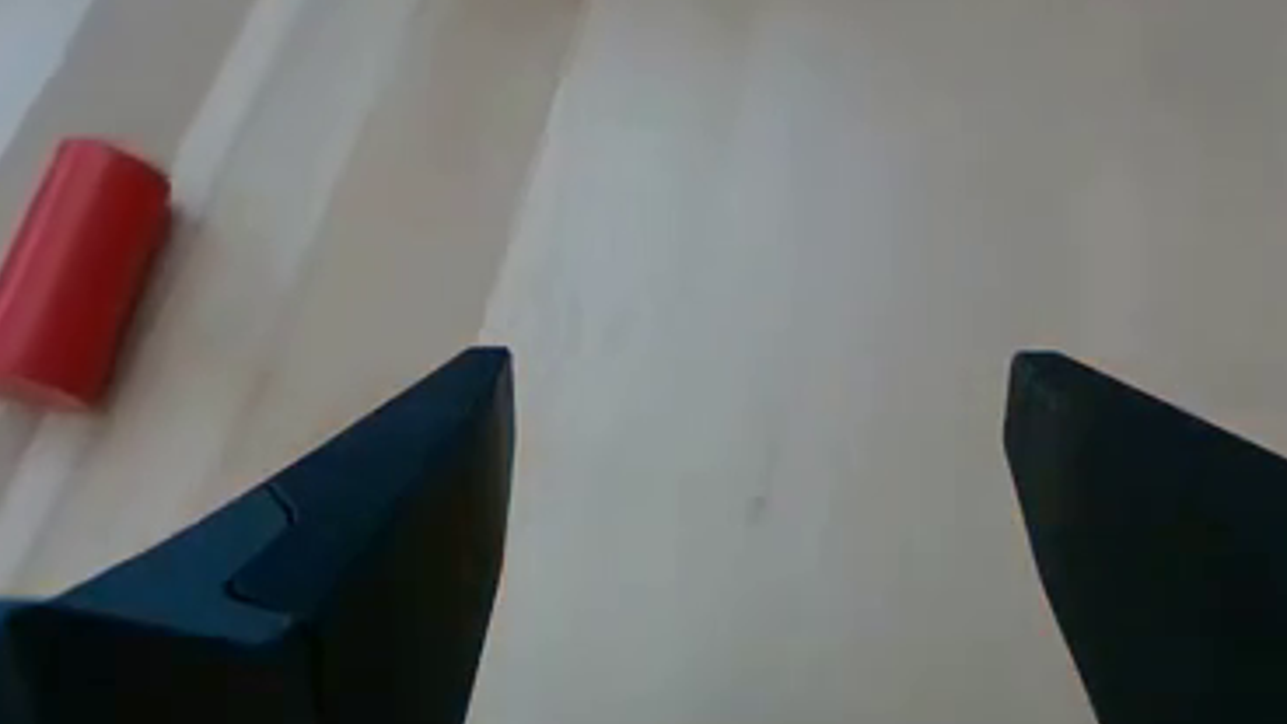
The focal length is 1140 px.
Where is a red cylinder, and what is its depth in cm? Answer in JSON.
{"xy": [47, 330], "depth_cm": 24.8}
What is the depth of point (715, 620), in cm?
23.8
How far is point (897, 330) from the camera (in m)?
0.27
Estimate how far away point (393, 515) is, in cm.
7.2
